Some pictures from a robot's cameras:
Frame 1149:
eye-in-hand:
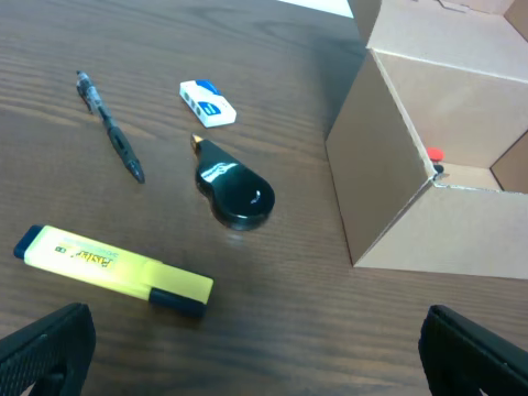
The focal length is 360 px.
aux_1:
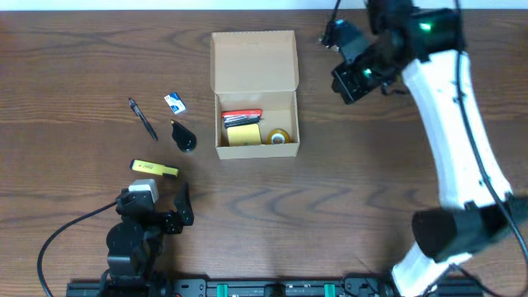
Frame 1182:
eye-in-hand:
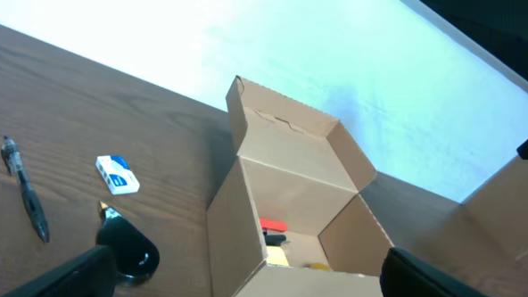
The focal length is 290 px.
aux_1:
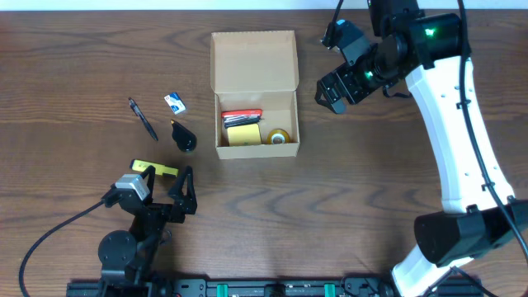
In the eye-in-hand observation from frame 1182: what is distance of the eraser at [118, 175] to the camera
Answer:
Along the camera's viewing axis, the eraser at [118, 175] is 33.2 centimetres out.
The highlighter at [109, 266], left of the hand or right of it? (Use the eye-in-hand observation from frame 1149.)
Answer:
With respect to the fingers, the highlighter at [109, 266] is located on the left.
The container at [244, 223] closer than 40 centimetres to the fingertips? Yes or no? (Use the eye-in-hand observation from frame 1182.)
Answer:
Yes
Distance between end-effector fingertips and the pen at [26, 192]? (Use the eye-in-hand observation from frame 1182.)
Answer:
From the fingertips, the distance to the pen at [26, 192] comes to 27.2 centimetres.
